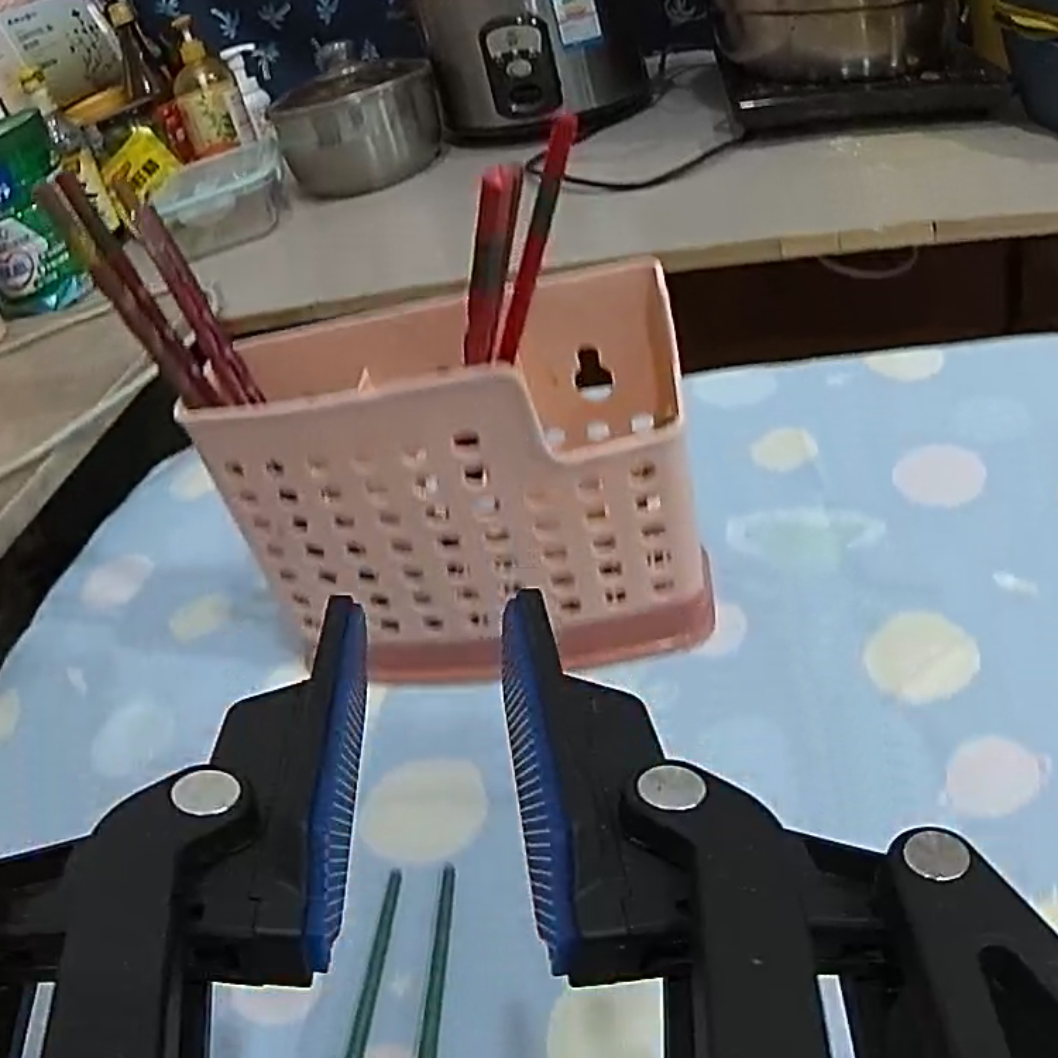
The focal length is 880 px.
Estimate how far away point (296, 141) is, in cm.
88.8
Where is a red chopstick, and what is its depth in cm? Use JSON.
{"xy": [563, 126], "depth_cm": 26.5}
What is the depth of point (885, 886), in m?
0.063
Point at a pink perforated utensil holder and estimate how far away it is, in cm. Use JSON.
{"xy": [398, 476], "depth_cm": 31.1}
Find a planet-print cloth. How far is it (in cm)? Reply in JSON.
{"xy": [1017, 604], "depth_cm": 29.3}
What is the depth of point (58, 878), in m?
0.071
